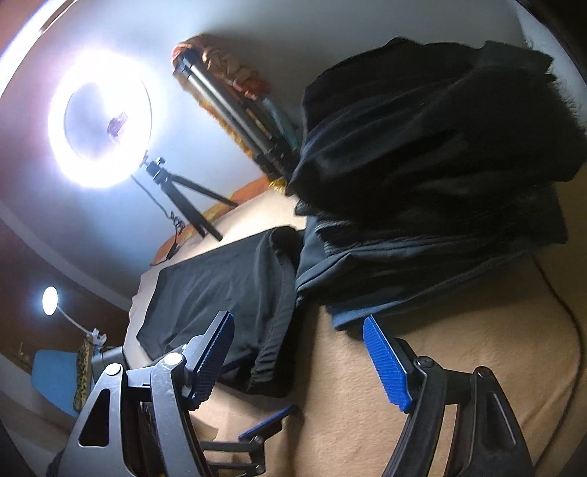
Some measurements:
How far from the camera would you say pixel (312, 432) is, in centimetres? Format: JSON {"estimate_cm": 15}
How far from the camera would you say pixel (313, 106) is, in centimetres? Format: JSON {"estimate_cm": 15}
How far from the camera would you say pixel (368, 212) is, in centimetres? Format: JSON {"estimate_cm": 14}
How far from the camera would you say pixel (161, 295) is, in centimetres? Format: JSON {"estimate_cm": 47}
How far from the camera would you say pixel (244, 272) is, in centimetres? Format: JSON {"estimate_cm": 30}
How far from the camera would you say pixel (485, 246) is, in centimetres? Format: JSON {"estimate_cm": 10}
